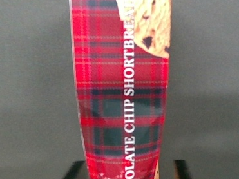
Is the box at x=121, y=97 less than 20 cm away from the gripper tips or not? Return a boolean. true
